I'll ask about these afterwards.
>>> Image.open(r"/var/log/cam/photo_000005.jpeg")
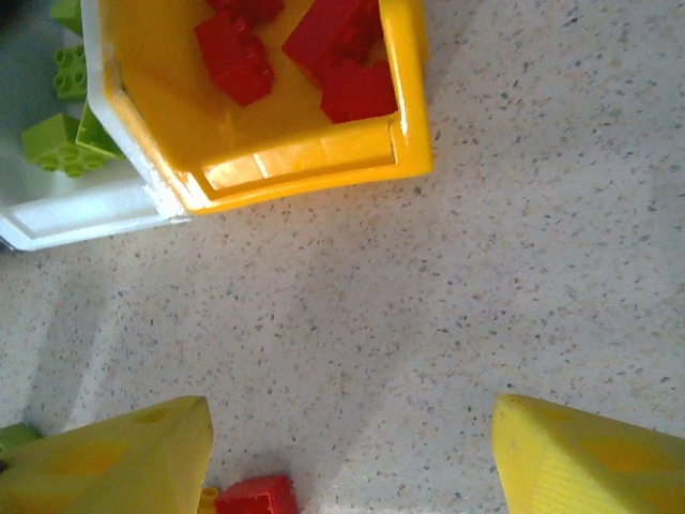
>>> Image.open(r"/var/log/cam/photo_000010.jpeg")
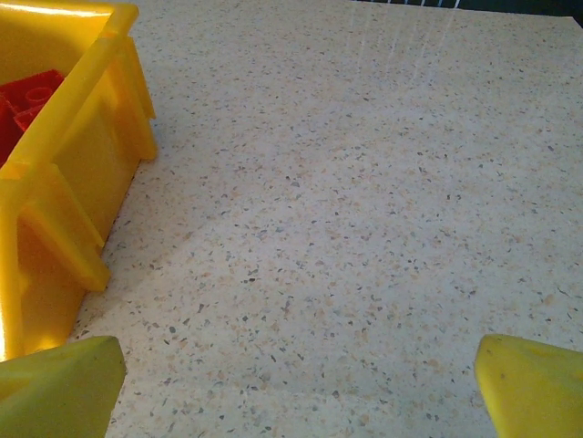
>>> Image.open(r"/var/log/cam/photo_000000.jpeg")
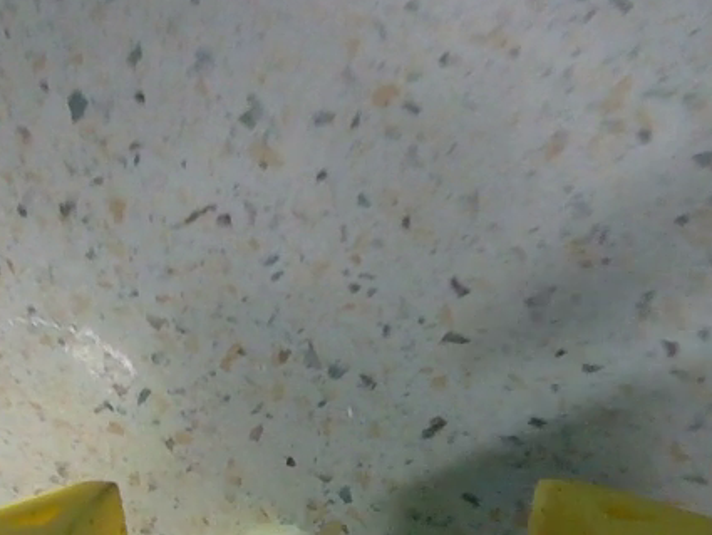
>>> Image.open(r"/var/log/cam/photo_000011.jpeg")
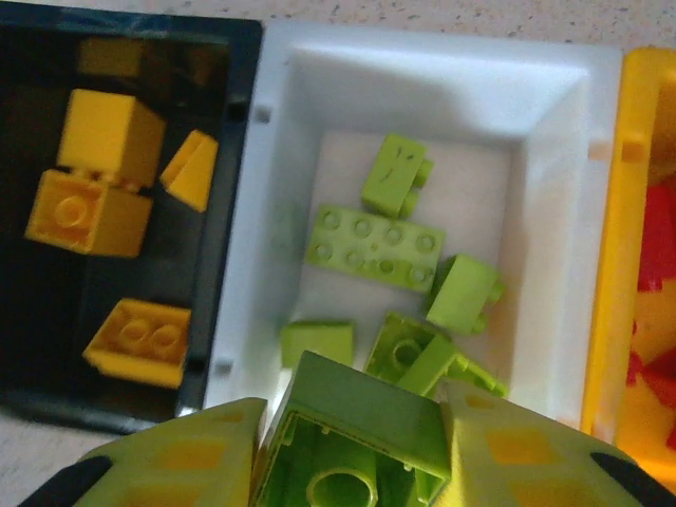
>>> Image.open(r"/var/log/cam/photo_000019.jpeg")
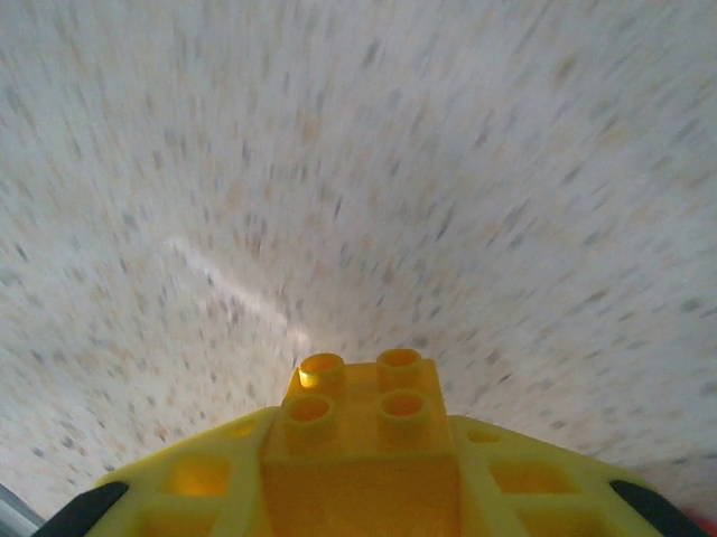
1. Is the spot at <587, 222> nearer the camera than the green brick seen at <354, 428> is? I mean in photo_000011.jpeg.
No.
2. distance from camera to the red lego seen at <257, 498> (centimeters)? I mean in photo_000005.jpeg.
Depth: 19.9cm.
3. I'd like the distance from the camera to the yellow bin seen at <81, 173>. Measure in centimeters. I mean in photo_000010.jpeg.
Estimated at 15.4cm.
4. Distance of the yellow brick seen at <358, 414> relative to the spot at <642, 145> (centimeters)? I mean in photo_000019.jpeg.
Straight line: 9.3cm.
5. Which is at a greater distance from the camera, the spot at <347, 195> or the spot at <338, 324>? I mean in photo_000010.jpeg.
The spot at <347, 195> lies farther out.
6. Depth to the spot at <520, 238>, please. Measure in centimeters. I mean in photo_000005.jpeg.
The spot at <520, 238> sits about 19.0cm away.
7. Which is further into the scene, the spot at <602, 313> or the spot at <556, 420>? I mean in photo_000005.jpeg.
The spot at <602, 313>, by depth.
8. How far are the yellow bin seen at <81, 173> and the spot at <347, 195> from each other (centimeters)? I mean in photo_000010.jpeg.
About 13.9cm, straight-line.
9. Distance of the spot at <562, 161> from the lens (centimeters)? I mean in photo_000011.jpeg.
Roughly 14.4cm from the viewpoint.
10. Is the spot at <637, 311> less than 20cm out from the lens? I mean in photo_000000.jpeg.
Yes.
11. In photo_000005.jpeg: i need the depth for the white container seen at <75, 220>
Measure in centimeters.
Estimated at 22.1cm.
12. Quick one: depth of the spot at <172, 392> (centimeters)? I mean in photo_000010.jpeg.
14.6cm or so.
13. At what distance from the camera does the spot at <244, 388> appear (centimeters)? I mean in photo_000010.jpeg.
The spot at <244, 388> sits about 14.8cm away.
